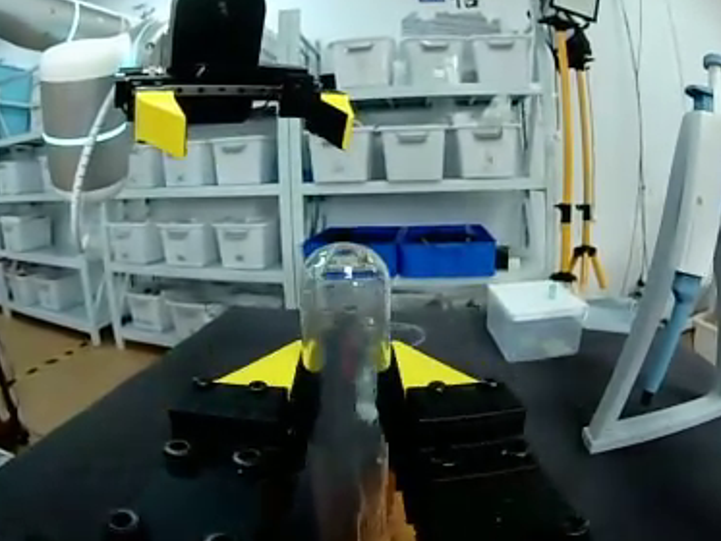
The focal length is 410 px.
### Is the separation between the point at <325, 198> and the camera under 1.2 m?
Nope.

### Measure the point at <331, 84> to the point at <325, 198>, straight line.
Measured point to point, the point at <331, 84> and the point at <325, 198> are 0.68 m apart.

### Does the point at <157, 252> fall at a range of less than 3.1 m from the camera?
Yep.

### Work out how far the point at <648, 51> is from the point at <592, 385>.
The segment joining the point at <648, 51> and the point at <592, 385> has a length of 2.63 m.

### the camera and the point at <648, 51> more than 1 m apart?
Yep.

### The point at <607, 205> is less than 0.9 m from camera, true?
Nope.

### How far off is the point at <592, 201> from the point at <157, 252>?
Taking depth into account, the point at <157, 252> and the point at <592, 201> are 2.33 m apart.

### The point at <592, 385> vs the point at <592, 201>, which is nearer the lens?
In the depth comparison of the point at <592, 385> and the point at <592, 201>, the closer one is the point at <592, 385>.

